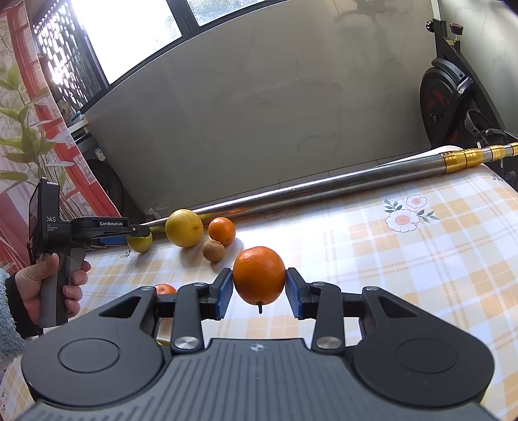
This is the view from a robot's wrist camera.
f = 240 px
If a person carried the brown kiwi to the orange at pixel (259, 275), would they be moving it farther from the camera or closer to the camera?
Answer:
Closer
Does the orange at pixel (259, 275) have a width below 10 millimetres? Return a boolean.
Answer:
False
